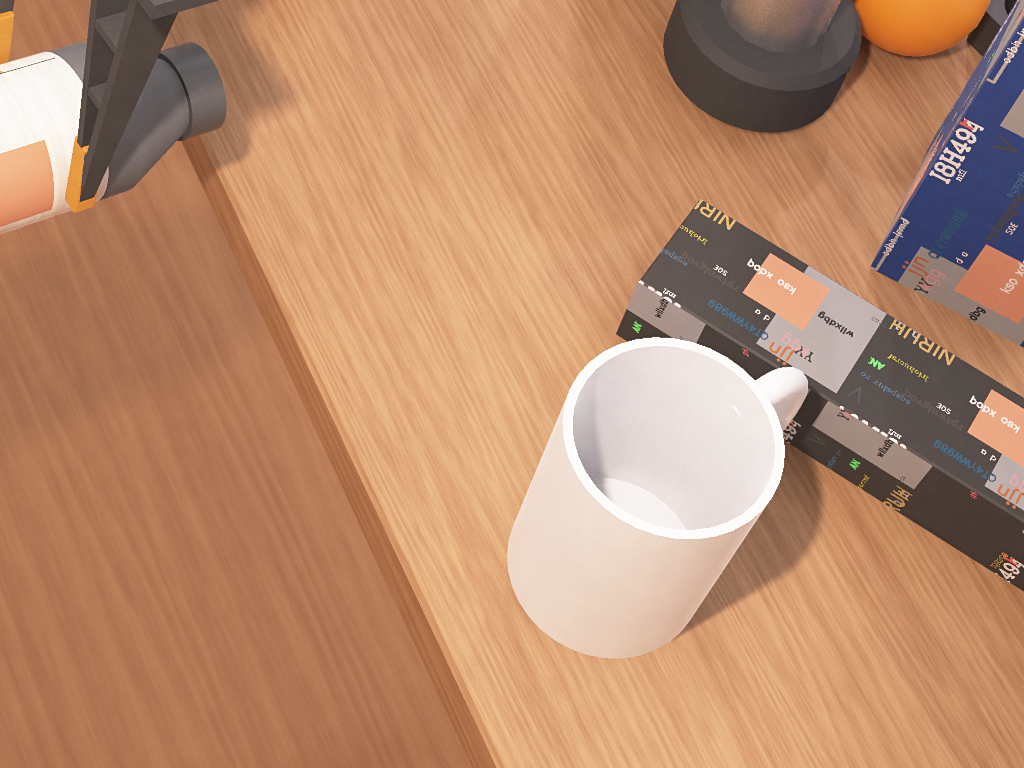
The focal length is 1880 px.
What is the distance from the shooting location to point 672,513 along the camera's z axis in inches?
26.33

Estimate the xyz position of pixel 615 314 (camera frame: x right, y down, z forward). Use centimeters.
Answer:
(3.9, -2.6, 71.2)

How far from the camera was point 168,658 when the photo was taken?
54.45 inches

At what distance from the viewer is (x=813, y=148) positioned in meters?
0.770

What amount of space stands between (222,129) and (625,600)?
253mm

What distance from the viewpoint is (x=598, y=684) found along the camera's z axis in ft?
2.085

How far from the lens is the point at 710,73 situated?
74.7 cm

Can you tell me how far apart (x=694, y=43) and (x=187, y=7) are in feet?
1.003

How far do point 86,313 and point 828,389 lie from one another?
0.964 m

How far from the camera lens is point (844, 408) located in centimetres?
66.4

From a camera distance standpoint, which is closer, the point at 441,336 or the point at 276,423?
the point at 441,336

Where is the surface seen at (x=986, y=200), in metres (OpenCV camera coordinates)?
(0.173, -0.067, 0.687)

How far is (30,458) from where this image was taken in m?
1.443

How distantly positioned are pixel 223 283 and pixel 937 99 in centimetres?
86.4

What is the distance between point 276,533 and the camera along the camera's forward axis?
1.448 meters

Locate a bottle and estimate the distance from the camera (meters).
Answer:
(53, 125), 0.570 meters

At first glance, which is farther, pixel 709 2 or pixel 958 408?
pixel 709 2

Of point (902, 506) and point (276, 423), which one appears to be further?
point (276, 423)
